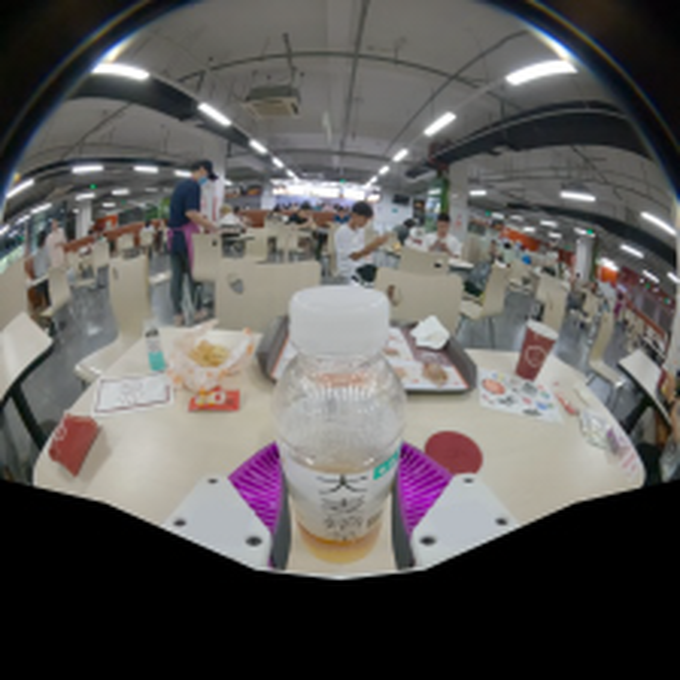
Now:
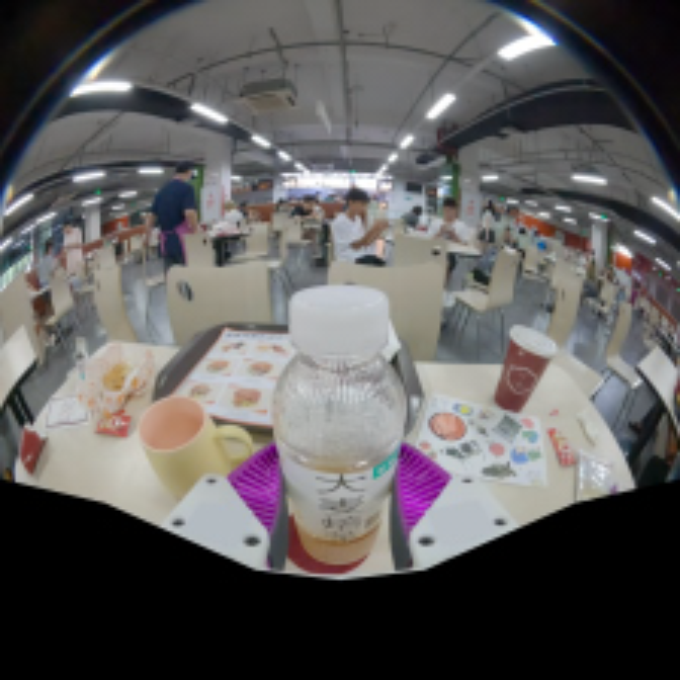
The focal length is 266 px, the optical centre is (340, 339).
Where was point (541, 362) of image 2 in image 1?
[549, 344]
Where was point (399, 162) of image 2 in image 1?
[389, 174]
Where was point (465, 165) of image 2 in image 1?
[455, 180]
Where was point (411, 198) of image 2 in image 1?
[398, 210]
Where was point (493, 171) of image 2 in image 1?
[481, 186]
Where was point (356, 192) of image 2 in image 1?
[360, 205]
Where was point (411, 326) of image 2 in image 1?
hidden
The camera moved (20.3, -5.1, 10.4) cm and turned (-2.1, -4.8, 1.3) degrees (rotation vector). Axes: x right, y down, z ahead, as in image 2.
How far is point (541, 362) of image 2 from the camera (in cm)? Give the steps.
Same point in image 1: (549, 344)
Lens distortion: too large to triangulate
Depth ≈ 30.4 cm
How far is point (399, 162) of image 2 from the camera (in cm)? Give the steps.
Same point in image 1: (389, 174)
Lens distortion: too large to triangulate
Depth ≈ 646.7 cm
